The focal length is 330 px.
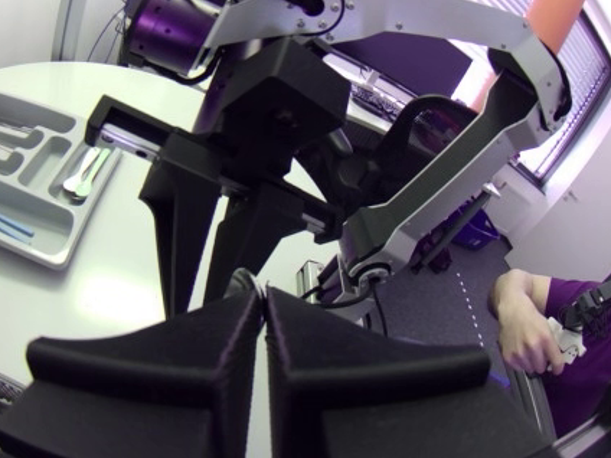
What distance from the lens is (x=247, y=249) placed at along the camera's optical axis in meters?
0.156

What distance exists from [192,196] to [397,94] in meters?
2.215

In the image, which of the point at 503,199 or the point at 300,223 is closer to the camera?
the point at 300,223

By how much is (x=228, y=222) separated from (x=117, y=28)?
143.5 centimetres

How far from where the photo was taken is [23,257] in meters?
0.287

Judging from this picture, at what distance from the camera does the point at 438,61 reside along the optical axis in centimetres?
157.9

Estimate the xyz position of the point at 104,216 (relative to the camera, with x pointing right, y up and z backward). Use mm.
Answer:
(-278, 14, -393)

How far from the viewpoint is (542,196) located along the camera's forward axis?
115.70 inches

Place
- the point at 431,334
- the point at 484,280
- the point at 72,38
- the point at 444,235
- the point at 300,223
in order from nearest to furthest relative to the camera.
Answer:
the point at 300,223 → the point at 72,38 → the point at 431,334 → the point at 444,235 → the point at 484,280

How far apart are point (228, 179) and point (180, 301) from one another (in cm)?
6.7

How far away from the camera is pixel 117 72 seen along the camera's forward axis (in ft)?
2.191

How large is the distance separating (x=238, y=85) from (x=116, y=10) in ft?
4.732

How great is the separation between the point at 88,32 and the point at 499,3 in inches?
112.73

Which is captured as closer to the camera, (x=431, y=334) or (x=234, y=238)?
(x=234, y=238)

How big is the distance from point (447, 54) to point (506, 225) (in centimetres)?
239.5

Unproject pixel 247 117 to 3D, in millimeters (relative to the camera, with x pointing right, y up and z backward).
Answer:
(-27, 53, -147)

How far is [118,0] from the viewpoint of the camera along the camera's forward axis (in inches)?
38.36

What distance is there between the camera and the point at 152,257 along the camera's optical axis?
395mm

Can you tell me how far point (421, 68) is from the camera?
160.4 centimetres

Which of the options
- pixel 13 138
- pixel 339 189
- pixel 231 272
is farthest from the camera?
pixel 339 189

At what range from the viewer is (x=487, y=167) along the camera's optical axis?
319mm

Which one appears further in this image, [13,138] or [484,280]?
[484,280]

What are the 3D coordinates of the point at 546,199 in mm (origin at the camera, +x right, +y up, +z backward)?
(2691, 268, -2886)
